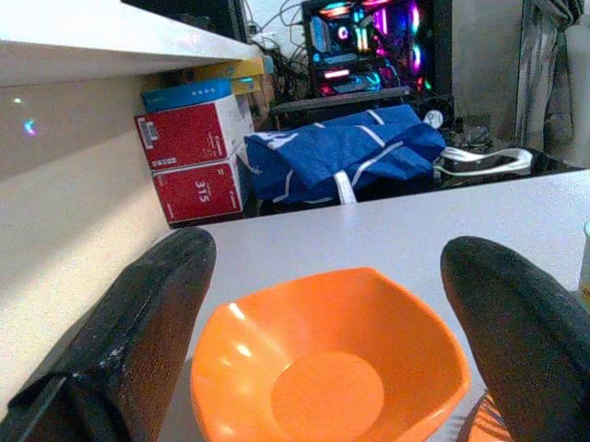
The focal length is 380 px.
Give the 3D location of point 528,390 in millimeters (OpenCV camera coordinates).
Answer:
(42, 32, 70)

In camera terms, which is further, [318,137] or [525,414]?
[318,137]

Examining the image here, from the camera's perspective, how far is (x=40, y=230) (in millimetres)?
410

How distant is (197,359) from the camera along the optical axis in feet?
0.92

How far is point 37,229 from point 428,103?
33.71 inches

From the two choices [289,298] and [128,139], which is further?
[128,139]

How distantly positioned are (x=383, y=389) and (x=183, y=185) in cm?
53.9

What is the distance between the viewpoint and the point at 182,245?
88 mm

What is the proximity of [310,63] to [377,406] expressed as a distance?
1074 millimetres

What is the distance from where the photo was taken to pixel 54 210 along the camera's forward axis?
0.44m

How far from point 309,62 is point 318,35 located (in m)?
0.08

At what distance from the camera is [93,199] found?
0.51 meters

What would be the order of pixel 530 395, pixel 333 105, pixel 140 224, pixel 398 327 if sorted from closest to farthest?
pixel 530 395 → pixel 398 327 → pixel 140 224 → pixel 333 105

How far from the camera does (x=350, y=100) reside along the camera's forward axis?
963 millimetres

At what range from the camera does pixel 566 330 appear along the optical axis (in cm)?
6.1

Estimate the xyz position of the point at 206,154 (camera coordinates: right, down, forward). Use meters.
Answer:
(-0.172, -0.118, 0.687)

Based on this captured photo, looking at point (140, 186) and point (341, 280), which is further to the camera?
point (140, 186)

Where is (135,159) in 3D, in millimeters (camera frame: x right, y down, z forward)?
(-285, -102, 648)

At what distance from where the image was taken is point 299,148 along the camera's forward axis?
66.9cm

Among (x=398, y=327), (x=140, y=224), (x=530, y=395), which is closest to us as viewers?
(x=530, y=395)

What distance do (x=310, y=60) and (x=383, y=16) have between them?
0.782 ft

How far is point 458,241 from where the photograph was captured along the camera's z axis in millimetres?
95

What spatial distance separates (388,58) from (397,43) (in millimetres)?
46
